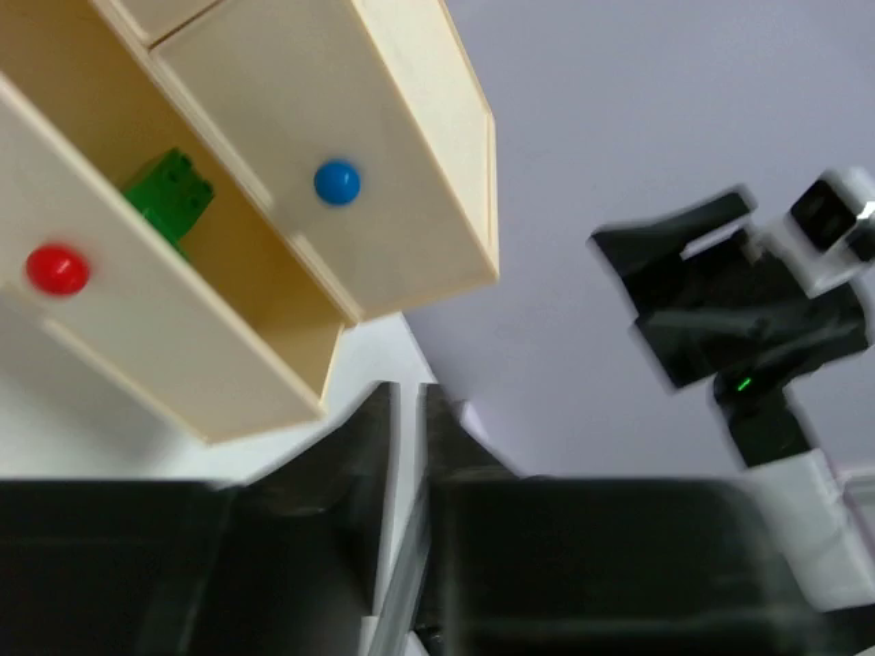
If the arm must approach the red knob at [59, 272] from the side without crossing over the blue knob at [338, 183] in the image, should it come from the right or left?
left
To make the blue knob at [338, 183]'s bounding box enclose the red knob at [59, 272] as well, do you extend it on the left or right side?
left
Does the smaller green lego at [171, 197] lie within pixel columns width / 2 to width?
no
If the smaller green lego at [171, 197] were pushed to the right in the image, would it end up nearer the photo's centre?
yes
